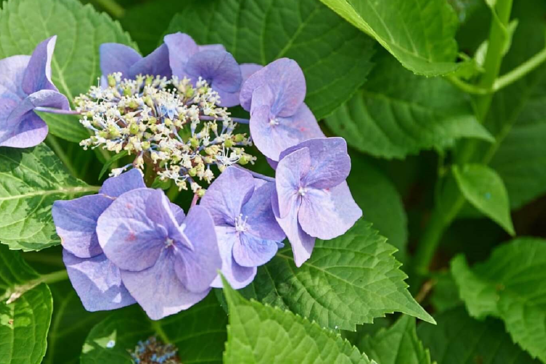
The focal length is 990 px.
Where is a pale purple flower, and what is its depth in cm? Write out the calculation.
Pixel: (87, 245)
Edges: (90, 310), (107, 179)
Size in pixels = sqrt((107 - 90)^2 + (310 - 179)^2) = 132 px
Actual size: about 4.3 cm
Distance = focal length * actual size / size in pixels = 990 * 4.3 / 132 = 32.2 cm
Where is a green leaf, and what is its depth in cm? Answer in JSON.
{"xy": [284, 35], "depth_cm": 39.3}
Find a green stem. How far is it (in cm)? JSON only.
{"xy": [481, 109], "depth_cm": 42.5}
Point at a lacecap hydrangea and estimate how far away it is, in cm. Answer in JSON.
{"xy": [181, 155], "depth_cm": 32.9}
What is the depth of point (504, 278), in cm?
42.4
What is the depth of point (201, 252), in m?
0.31
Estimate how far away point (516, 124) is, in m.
0.48
